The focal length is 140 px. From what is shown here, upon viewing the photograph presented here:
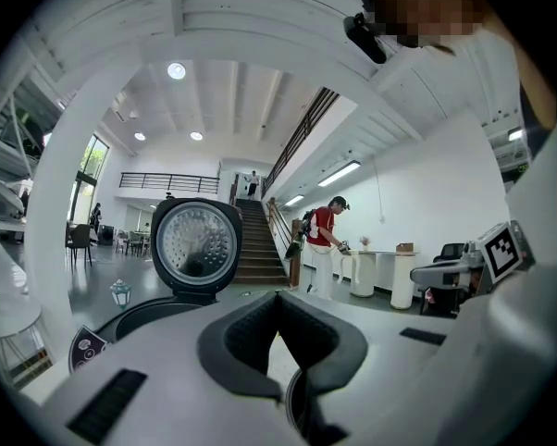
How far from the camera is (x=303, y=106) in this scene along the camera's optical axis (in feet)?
13.98

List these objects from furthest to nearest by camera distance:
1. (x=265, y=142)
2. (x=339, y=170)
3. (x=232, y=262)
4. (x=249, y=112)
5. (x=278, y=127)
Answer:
(x=265, y=142)
(x=278, y=127)
(x=249, y=112)
(x=339, y=170)
(x=232, y=262)

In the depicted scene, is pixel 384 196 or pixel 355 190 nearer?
pixel 384 196

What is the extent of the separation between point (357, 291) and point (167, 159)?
26.098 ft

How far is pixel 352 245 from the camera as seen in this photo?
2700mm

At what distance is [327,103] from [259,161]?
15.987 ft

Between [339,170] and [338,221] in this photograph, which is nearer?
[339,170]

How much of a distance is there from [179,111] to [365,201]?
6.92 metres

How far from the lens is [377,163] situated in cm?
224.8

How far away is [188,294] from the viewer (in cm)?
32.5

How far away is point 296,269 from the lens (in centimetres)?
256.1

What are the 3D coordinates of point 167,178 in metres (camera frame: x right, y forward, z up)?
(-4.800, 4.922, 1.964)

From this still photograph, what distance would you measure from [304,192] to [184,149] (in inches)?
222.74

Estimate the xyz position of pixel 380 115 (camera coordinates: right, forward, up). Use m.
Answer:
(1.424, 1.384, 1.488)

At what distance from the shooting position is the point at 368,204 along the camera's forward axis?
2445 mm

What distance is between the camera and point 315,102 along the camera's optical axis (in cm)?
230.8

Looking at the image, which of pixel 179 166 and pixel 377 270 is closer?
pixel 377 270

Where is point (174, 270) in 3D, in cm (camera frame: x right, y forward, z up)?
(-29.3, 32.6, -13.6)

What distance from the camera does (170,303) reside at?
27.2 centimetres

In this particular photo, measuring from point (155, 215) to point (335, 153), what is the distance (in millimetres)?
2891

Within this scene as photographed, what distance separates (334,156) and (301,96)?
3.37 metres

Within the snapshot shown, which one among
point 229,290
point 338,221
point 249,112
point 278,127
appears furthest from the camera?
point 278,127

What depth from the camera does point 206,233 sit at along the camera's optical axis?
1.173ft
